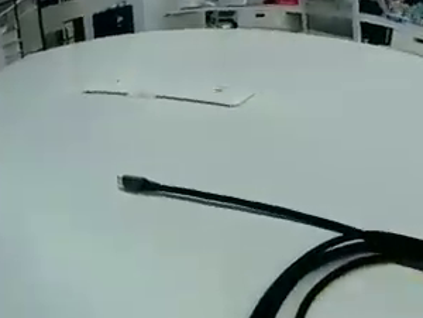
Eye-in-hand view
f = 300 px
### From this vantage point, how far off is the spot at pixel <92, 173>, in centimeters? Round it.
26 cm or so.

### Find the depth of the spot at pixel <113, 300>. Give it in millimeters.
145 mm or so.

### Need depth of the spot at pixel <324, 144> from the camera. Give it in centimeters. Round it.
Maybe 26 cm.

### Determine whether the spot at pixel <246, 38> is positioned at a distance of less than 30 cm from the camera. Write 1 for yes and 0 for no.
0

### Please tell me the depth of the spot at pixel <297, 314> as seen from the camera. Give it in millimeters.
Approximately 121 mm.

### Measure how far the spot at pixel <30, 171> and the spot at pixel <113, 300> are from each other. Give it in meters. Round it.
Looks like 0.21 m.

